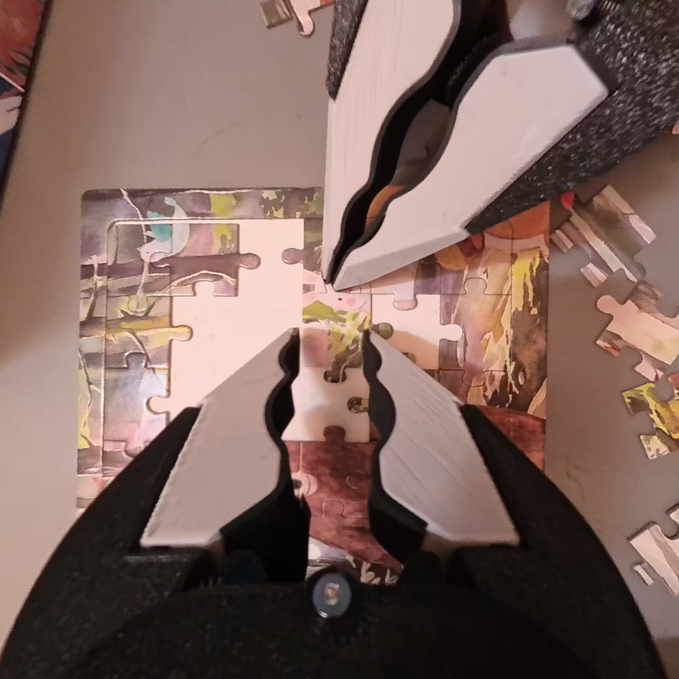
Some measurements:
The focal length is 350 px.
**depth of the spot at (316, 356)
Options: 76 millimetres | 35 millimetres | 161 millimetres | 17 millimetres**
161 millimetres

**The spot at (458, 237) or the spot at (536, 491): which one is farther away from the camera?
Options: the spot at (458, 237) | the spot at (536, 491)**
the spot at (458, 237)

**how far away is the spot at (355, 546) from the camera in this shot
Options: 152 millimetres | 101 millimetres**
152 millimetres

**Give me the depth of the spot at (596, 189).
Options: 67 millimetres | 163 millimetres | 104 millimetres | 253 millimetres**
163 millimetres

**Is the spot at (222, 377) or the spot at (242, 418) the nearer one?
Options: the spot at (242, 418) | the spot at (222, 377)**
the spot at (242, 418)

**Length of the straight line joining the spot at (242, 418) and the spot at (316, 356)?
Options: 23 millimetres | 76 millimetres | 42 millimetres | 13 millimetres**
76 millimetres

